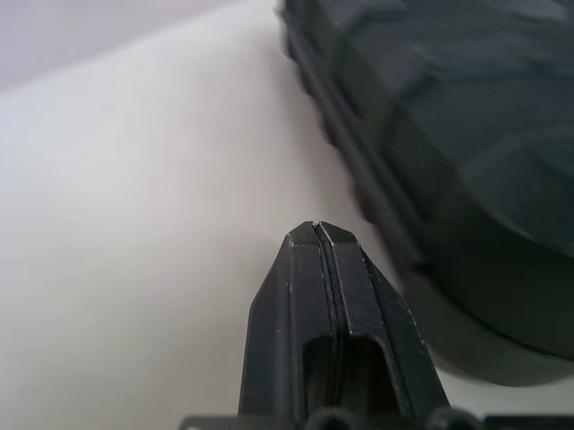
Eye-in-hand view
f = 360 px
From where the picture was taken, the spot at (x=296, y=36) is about 0.18 metres away.
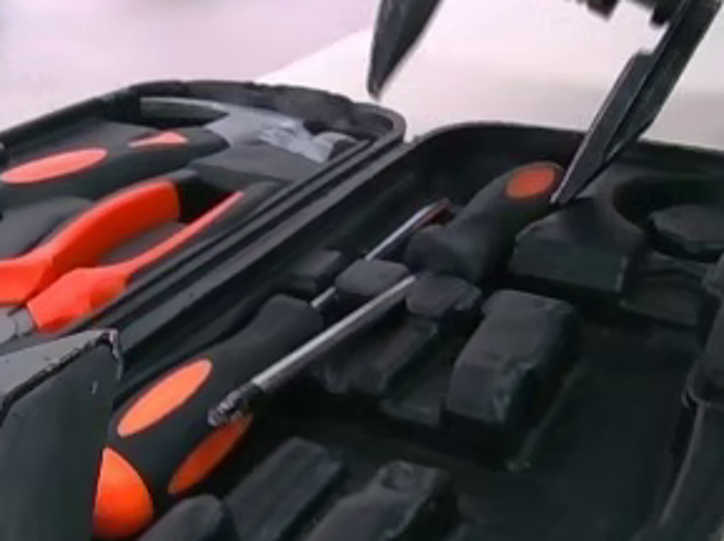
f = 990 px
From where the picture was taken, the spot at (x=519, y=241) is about 0.29 metres away.
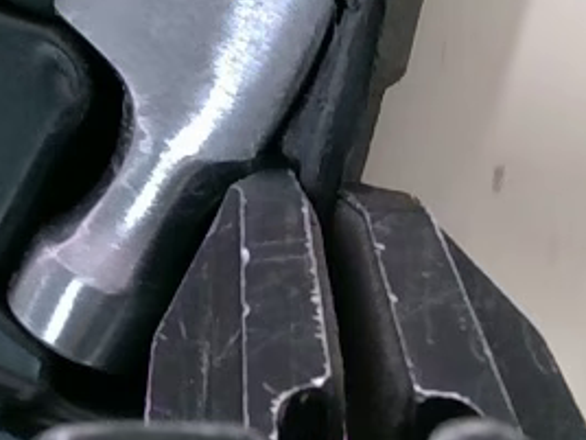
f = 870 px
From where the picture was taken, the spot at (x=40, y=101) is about 0.11 metres away.
